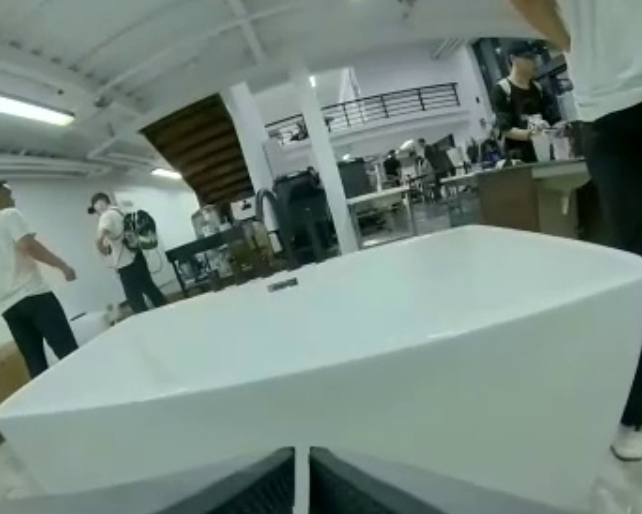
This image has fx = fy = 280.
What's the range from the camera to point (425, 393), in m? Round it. 0.32 m
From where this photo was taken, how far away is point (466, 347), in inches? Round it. 12 in
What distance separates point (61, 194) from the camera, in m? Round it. 3.30 m
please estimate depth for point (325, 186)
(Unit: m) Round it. 3.40 m
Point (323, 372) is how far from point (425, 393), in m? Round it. 0.13 m
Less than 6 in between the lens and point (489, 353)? nope
